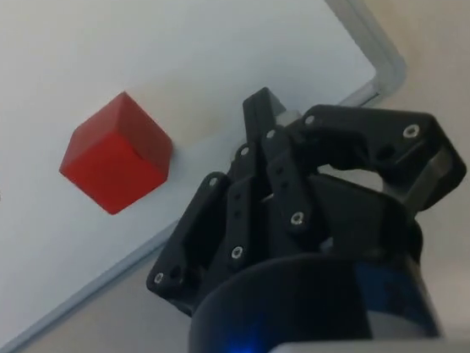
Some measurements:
> the red cube, width
I'd put it at 6.8 cm.
> Camera distance of the red cube?
About 30.9 cm.
